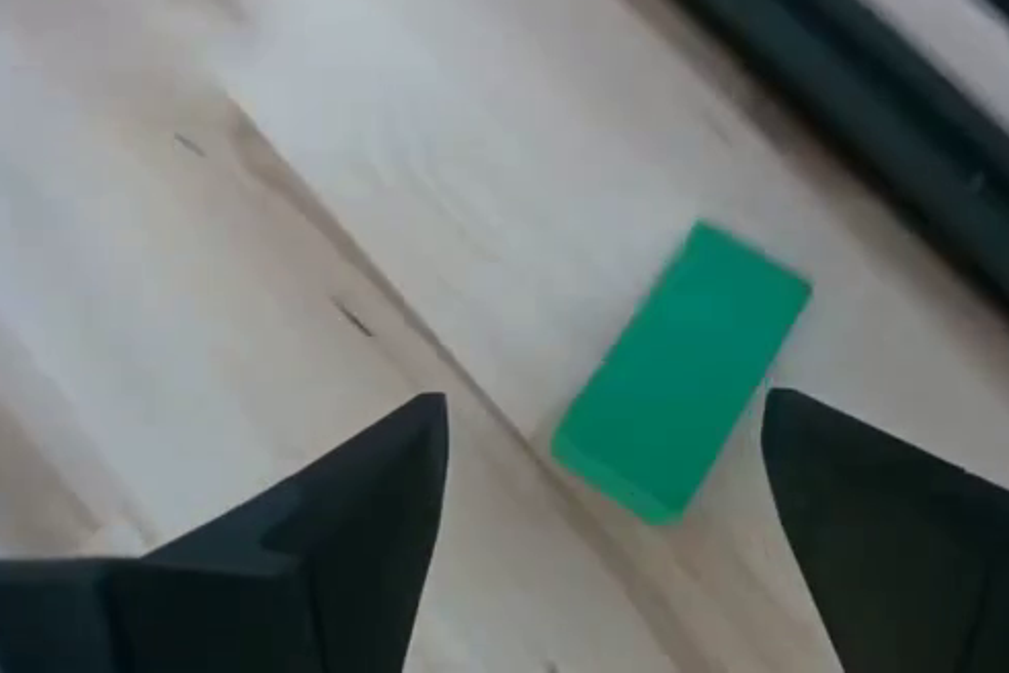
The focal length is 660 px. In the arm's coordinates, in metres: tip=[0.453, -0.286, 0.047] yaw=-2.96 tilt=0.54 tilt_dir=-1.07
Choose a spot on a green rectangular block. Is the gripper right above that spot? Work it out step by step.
Green rectangular block: pixel (681, 370)
Where the gripper would land: (618, 416)
Gap right in the image ≈ 0.013 m
Gap up in the image ≈ 0.010 m
Image right, in the arm's axes = (cos(yaw), sin(yaw)) = (cos(-2.96), sin(-2.96)) = (-0.984, -0.181)
Image up, in the arm's axes = (-sin(yaw), cos(yaw)) = (0.181, -0.984)
Move = gap right * image right + gap up * image up = 0.013 * (-0.984, -0.181) + 0.010 * (0.181, -0.984) = (-0.011, -0.012) m
New position = tip + move = (0.453, -0.286) + (-0.011, -0.012) = (0.442, -0.298) m
Distance to move = sqrt((-0.011)^2 + (-0.012)^2) = 0.016 m
Lined up (within 0.02 m)? 0.016 < 0.02, so yes
